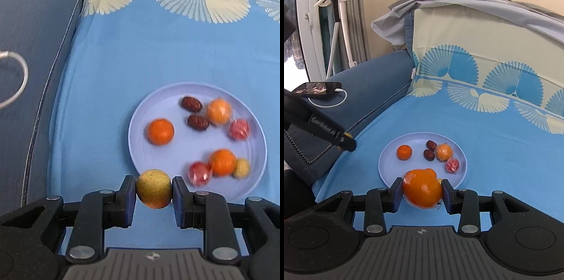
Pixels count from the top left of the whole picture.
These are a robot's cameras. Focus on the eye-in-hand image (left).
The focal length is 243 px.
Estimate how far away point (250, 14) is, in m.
0.54
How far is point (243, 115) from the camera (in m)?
0.36
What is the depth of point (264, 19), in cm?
53.4
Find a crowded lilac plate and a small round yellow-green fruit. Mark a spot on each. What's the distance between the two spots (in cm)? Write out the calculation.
Crowded lilac plate: pixel (140, 117), depth ≈ 34.3 cm
Small round yellow-green fruit: pixel (153, 188), depth ≈ 13.1 cm
Gap across the image ≈ 4.7 cm
Depth gap = 34.3 - 13.1 = 21.2 cm
Straight-line distance = sqrt(gap across the image^2 + depth gap^2) = sqrt(4.7^2 + 21.2^2) = 21.7 cm
